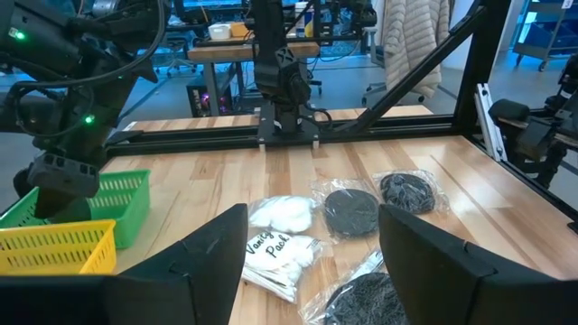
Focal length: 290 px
<question>Report the distance the white label at (272, 248) lies ahead of the fingertips along the gripper's heading.</question>
<answer>18.0 cm</answer>
<question>Would a move to the left bring the gripper in line with the white label at (272, 248)?</question>
<answer>yes</answer>
